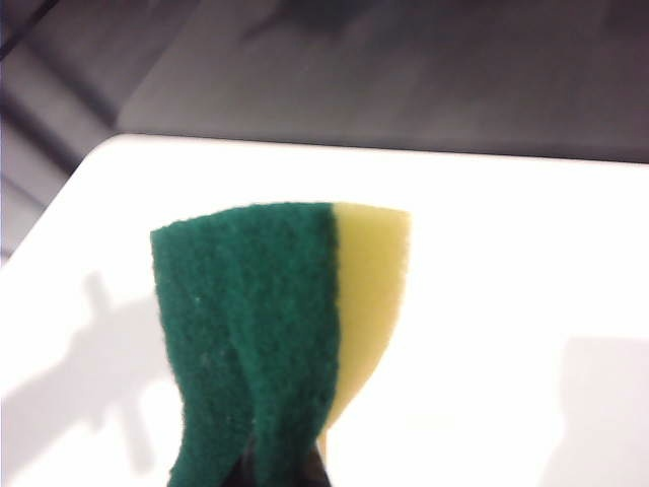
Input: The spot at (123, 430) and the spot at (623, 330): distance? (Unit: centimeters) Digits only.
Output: 36.5
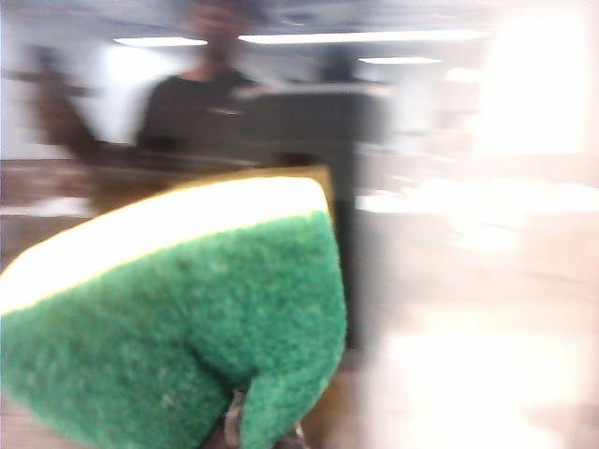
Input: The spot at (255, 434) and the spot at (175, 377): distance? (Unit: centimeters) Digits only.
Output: 2.2
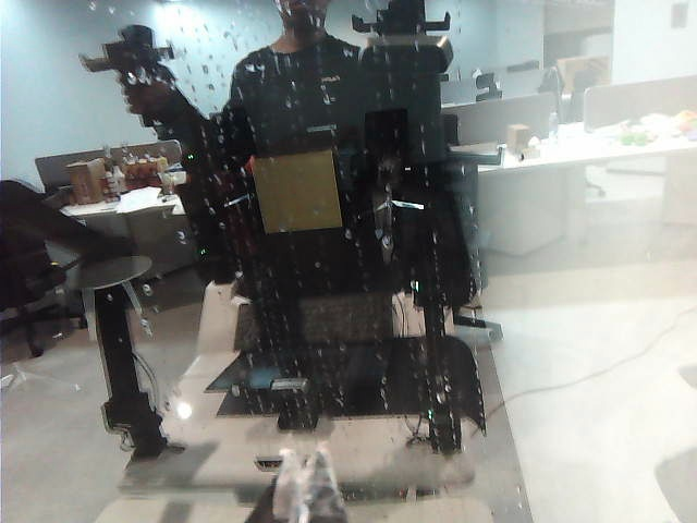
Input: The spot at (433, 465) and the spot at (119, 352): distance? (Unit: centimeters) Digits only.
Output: 63.7
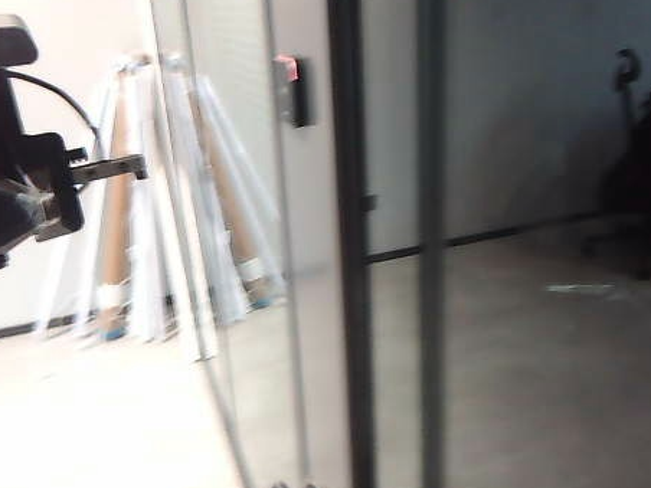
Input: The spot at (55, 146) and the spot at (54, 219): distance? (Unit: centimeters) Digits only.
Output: 4.6
